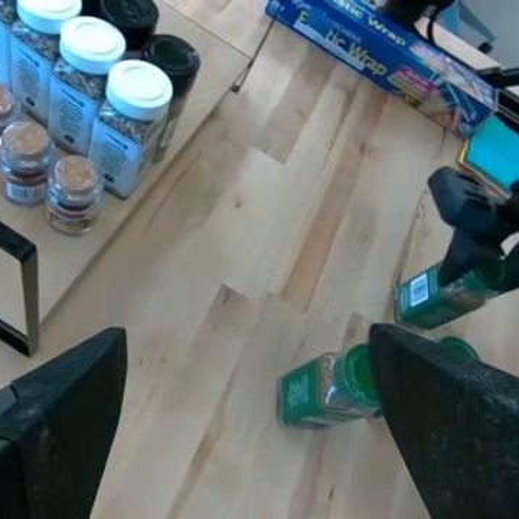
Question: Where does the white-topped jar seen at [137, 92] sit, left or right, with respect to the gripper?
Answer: Left.

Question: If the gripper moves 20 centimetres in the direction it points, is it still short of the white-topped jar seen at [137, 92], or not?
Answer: Yes.

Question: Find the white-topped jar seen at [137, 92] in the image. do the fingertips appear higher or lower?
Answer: Lower.

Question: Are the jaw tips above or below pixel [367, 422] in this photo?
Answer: Above.

